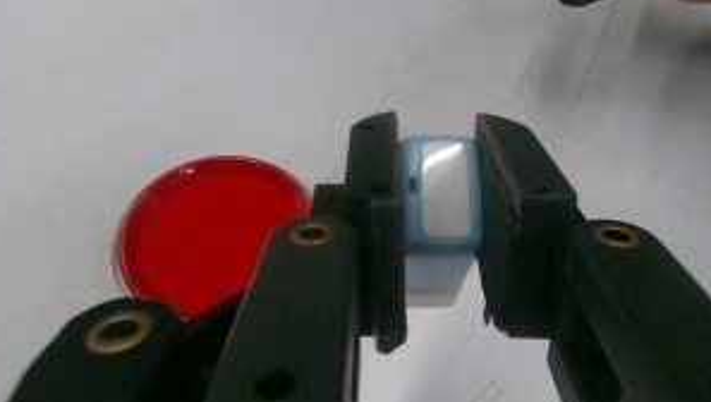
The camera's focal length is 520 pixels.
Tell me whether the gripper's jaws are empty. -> No, the jaws are holding an object.
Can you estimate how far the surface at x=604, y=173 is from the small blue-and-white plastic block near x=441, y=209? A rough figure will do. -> ~0.19 m.
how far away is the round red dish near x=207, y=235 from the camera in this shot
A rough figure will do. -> ~0.21 m.
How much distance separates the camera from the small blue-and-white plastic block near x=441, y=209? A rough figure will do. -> ~0.10 m.
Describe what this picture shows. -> A black gripper holds a small blue-and-white object above a pale surface, with a round red dish to the left.
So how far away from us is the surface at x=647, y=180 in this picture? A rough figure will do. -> ~0.26 m.
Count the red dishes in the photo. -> One red dish
